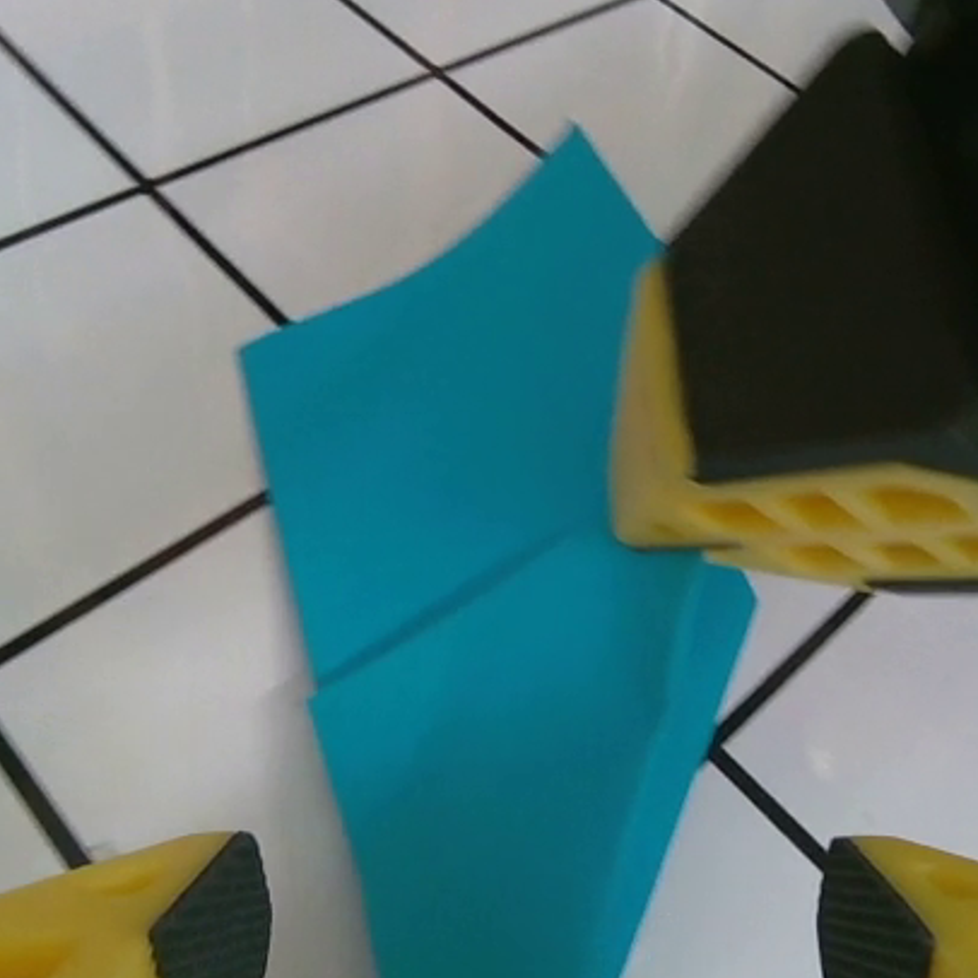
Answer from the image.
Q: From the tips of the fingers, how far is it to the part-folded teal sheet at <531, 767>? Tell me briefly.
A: Estimated at 7.3 centimetres.
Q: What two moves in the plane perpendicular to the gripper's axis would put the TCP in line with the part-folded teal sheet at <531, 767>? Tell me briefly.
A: Move 0.2 centimetres left and 3.8 centimetres down.
